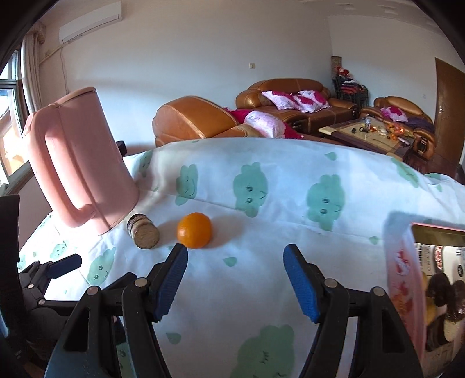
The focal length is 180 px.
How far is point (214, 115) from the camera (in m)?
1.003
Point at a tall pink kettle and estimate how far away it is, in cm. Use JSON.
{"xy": [83, 176], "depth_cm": 17.4}
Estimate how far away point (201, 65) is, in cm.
176.6
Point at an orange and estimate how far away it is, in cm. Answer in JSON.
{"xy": [194, 227], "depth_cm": 17.0}
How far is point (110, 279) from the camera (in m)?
0.153
